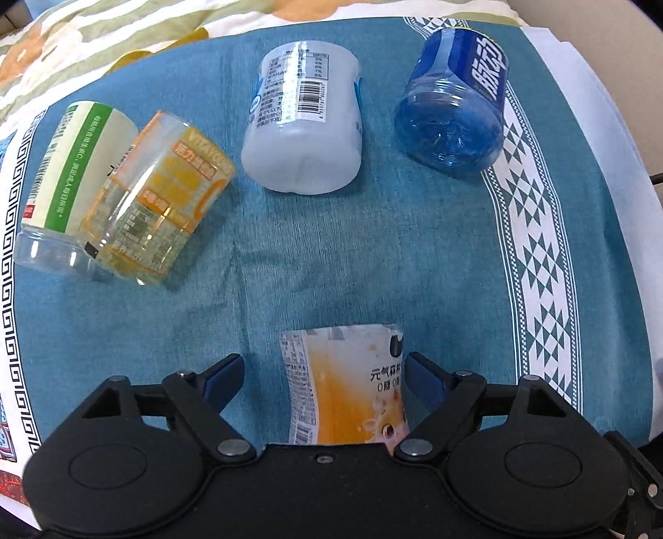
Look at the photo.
The spot at <344, 413> appears at a camera distance of 11 centimetres.
Along the camera's viewing axis, the spot at <452, 176> is 18 centimetres out.
Along the camera's viewing axis, the spot at <525, 209> is 18 centimetres out.
The camera depth at the spot at <207, 339> is 17 centimetres.
Taking depth into account, the spot at <504, 209> and the spot at <282, 27> are 24 centimetres apart.
